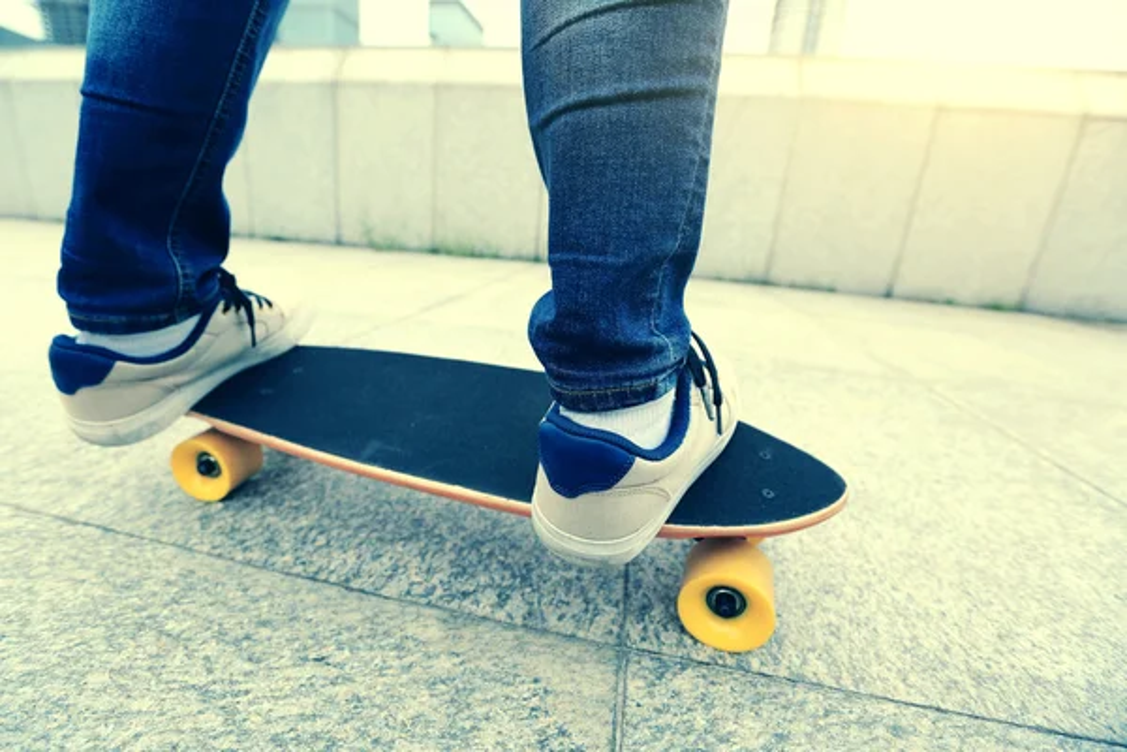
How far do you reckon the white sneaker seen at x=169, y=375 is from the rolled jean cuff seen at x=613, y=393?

418 millimeters

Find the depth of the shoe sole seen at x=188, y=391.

650 millimeters

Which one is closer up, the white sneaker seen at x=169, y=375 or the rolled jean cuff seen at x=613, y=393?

the rolled jean cuff

